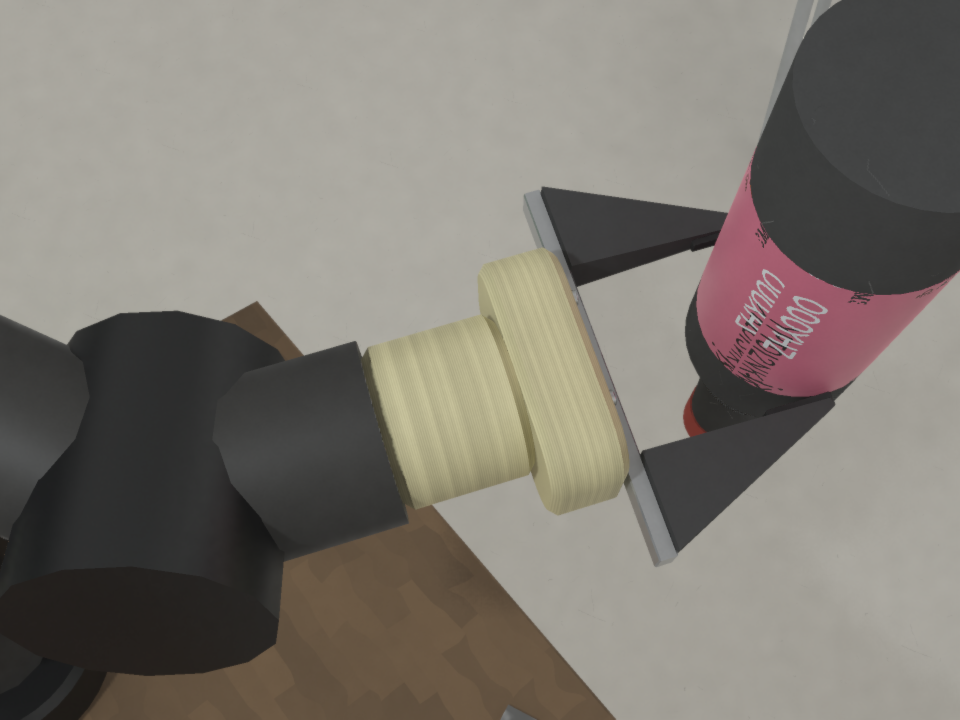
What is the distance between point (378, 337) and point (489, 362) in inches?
60.10

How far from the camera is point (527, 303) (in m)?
0.30

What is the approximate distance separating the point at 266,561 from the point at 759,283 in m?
0.16

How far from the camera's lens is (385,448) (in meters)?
0.29

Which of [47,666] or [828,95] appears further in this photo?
[47,666]

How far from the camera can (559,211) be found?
32.9 centimetres

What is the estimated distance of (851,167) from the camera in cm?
21.0

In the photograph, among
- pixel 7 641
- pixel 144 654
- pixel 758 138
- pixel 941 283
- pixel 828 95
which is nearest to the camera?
pixel 828 95

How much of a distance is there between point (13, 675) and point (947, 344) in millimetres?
1694

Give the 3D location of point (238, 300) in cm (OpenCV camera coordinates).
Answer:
(-45.1, -11.1, 186.0)

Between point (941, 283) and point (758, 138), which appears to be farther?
point (758, 138)

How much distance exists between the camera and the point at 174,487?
10.52 inches

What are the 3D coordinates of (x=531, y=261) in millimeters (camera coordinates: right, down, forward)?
(16, -30, 305)

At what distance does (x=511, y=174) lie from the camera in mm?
2065

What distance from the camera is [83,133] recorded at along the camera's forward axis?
2149 mm

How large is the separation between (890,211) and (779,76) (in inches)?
73.48

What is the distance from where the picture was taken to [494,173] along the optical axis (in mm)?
2067

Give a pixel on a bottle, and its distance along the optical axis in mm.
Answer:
(834, 214), 221 mm
